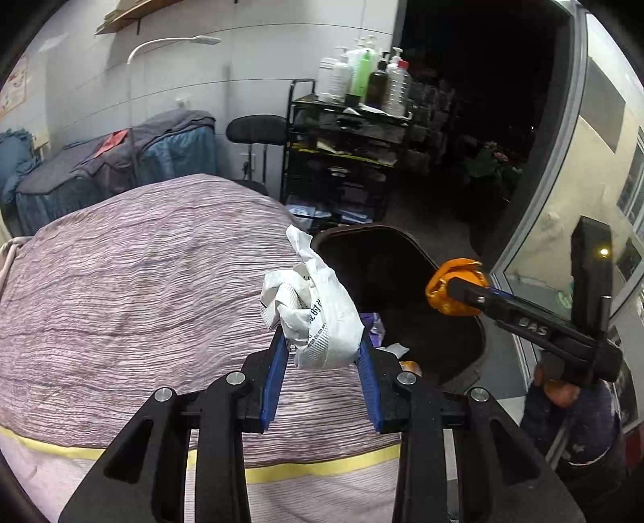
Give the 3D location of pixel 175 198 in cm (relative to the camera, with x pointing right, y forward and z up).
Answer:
(-22.9, 32.3, 11.1)

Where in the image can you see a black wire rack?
(342, 160)

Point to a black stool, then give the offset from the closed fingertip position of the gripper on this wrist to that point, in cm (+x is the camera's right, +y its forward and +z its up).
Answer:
(257, 131), offset (-26.9, 74.4, 60.2)

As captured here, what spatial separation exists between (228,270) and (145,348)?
136 millimetres

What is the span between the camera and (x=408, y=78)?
0.509m

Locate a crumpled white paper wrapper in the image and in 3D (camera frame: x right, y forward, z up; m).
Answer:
[314,314], at (-0.004, 0.099, -0.018)

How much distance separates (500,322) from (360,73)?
0.796 m

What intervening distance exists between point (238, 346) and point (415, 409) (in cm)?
16.2

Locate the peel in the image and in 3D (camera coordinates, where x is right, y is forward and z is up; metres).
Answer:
(439, 295), at (0.106, 0.208, -0.023)

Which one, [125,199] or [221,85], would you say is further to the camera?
[221,85]

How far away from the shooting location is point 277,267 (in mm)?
257

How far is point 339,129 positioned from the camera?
59.6cm

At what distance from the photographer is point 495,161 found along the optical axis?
1.470 metres

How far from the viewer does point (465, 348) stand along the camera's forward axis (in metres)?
0.335

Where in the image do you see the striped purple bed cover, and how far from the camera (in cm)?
[133, 290], 23.2 cm

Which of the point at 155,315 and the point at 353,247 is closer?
the point at 155,315

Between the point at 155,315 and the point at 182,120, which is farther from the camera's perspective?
the point at 182,120

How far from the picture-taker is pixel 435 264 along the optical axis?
0.388 m

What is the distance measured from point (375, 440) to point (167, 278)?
267 mm

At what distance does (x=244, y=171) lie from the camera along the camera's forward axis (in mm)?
1172

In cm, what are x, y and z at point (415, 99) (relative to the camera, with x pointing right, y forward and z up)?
(97.8, 204.9, 181.9)

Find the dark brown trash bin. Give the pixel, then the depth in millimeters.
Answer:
(402, 277), 464 millimeters

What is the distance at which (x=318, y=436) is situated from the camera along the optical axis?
0.140 meters
